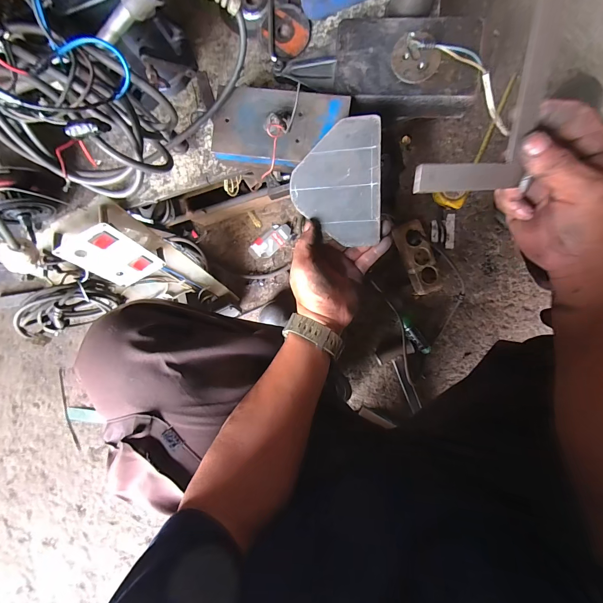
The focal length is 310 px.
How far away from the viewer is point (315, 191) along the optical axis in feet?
1.239

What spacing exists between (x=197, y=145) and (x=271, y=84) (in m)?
0.130

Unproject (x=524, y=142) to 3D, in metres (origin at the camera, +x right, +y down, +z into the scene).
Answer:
(0.175, -0.124, 0.245)

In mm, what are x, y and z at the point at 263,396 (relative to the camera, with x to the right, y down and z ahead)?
(-41, 101, 332)

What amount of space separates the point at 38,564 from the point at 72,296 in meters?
0.876

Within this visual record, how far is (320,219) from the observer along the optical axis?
384mm

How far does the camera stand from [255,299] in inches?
29.64

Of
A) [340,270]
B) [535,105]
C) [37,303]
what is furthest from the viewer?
[37,303]

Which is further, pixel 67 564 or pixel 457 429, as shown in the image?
pixel 67 564

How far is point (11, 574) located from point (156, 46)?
1279 millimetres

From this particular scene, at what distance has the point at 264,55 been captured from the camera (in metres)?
0.419

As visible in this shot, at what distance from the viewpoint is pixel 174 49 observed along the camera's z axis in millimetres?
378

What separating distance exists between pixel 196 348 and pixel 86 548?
89.1cm

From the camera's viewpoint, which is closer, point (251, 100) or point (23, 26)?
point (23, 26)

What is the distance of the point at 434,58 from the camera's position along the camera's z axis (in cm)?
36.8

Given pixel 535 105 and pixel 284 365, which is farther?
pixel 284 365

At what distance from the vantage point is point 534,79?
0.231 meters

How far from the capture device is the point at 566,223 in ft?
0.793

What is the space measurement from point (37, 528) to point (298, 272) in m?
1.042

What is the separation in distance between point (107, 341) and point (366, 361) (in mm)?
569

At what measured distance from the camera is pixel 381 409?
0.751 metres

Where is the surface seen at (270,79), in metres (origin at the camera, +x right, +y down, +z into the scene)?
(-0.043, -0.301, 0.424)

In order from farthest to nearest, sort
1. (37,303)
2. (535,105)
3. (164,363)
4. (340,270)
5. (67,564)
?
1. (67,564)
2. (37,303)
3. (340,270)
4. (164,363)
5. (535,105)
